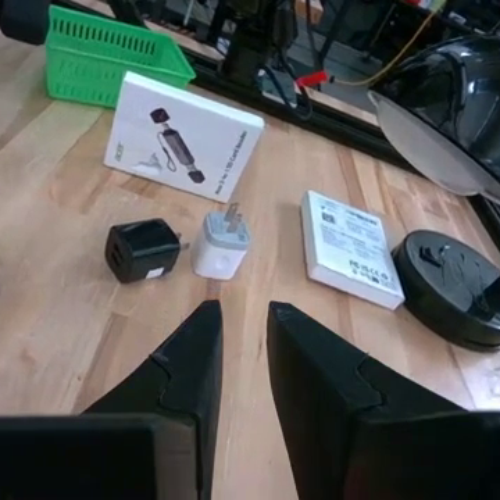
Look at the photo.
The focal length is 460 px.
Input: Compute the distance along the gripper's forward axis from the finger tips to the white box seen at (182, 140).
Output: Looks like 28.6 cm.
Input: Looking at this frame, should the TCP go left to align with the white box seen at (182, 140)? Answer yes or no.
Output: yes
